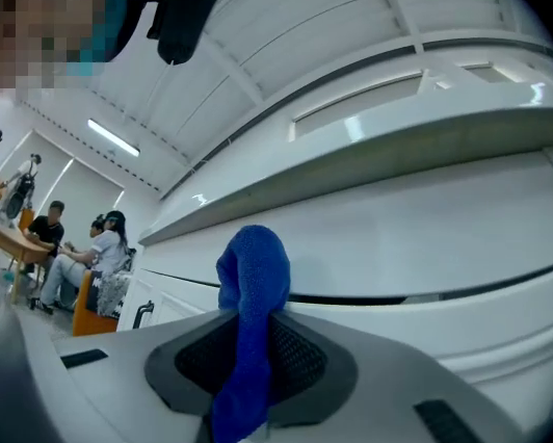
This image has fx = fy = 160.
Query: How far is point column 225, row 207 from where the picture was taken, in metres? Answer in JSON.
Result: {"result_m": 0.197}
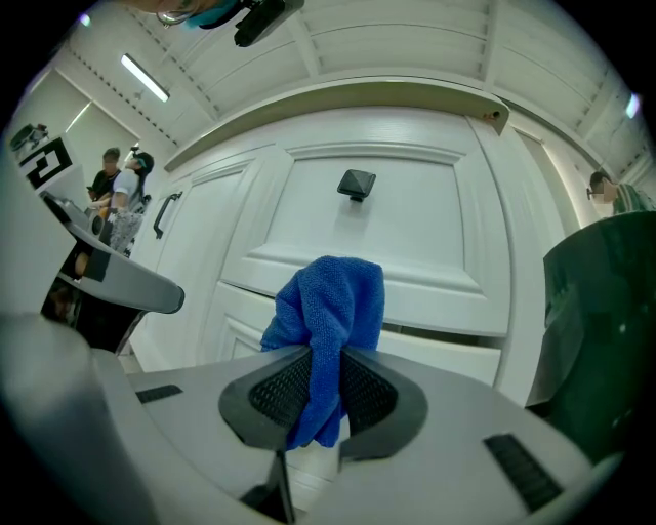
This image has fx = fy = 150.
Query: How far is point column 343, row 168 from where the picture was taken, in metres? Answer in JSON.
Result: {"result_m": 0.159}
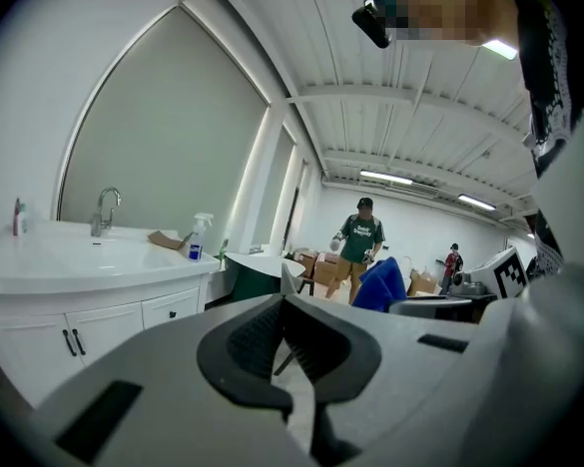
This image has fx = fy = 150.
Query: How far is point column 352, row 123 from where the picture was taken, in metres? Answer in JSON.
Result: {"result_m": 2.110}
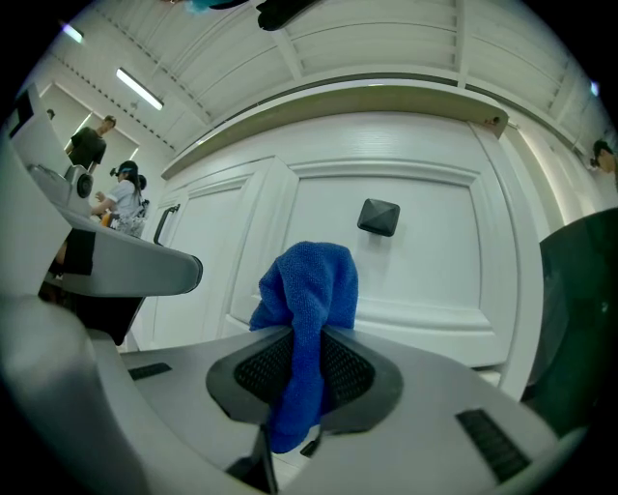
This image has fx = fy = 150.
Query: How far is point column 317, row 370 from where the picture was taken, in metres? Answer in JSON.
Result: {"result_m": 0.091}
